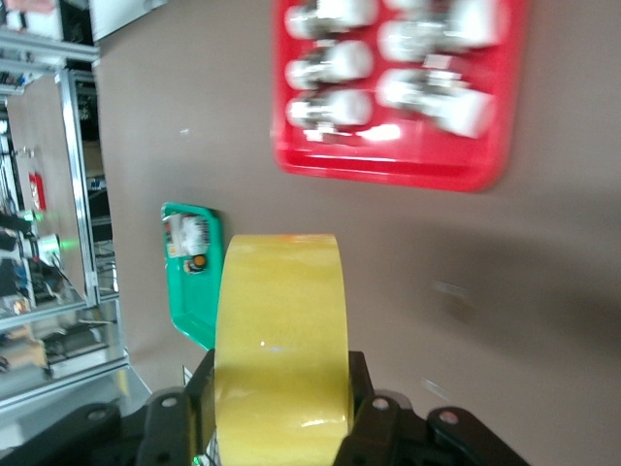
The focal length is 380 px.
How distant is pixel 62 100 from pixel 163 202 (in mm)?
1212

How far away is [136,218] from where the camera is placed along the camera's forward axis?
3.928 ft

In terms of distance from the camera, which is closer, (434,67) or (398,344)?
(434,67)

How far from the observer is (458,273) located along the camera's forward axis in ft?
1.353

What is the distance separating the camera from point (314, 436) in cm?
12.6

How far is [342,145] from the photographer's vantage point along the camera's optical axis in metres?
0.506

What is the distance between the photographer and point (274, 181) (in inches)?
24.97

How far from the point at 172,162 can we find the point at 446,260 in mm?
743

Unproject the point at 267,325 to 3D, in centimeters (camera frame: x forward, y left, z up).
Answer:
(13.3, 1.6, -3.2)

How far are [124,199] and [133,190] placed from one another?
97 millimetres

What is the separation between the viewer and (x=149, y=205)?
3.571 ft

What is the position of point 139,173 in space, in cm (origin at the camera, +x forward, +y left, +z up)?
(111.3, 51.8, 18.2)

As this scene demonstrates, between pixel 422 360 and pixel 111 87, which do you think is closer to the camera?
pixel 422 360

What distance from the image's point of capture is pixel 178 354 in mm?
1096

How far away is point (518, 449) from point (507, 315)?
145 mm

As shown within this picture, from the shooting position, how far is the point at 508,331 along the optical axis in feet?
1.247

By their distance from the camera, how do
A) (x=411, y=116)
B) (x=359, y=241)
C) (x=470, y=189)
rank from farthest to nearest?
(x=359, y=241) > (x=411, y=116) > (x=470, y=189)

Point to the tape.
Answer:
(281, 320)
